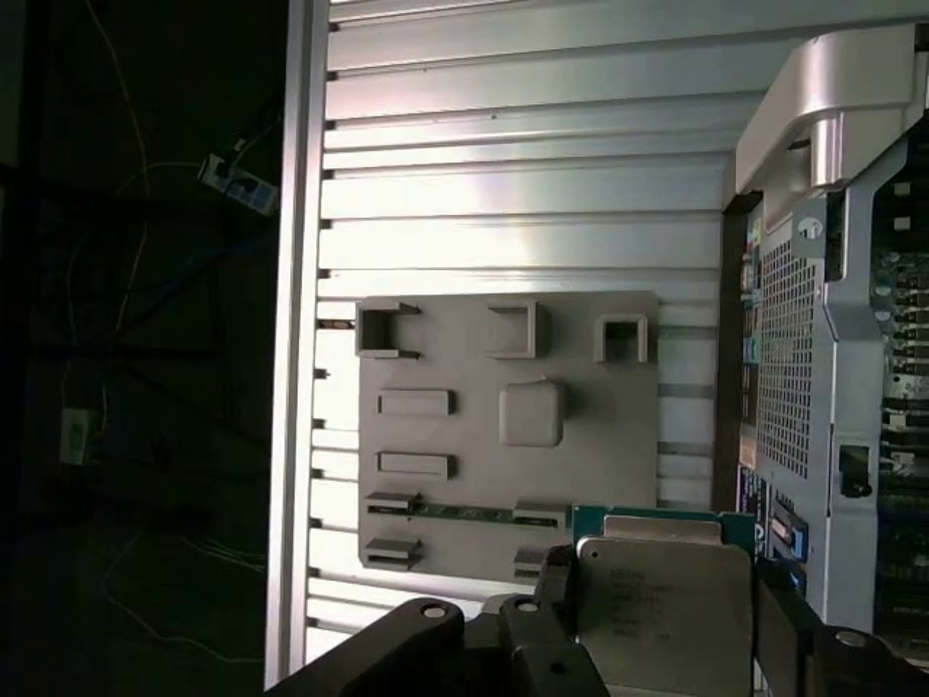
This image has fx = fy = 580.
Q1. Would you mind estimating how wide the grey tray @ (465, 363) is? Tell me briefly.
A1. Measured across, the grey tray @ (465, 363) comes to 8.4 inches.

Q2. Please estimate how far the desk @ (508, 189) lies from the grey tray @ (465, 363). Use a full sentence.
A2. The distance of the desk @ (508, 189) from the grey tray @ (465, 363) is about 5.1 inches.

Q3. Which of the grey tray @ (465, 363) and the computer case @ (791, 363) is at the front, depth-wise? Use a full sentence.
A3. The nearer to the camera, of the grey tray @ (465, 363) and the computer case @ (791, 363), is the computer case.

